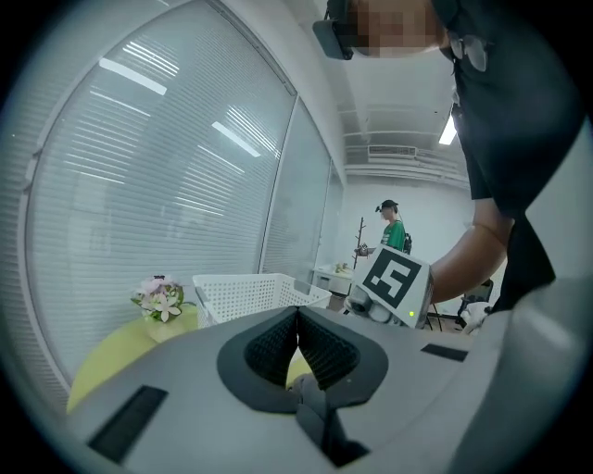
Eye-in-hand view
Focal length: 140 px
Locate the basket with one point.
(248, 294)

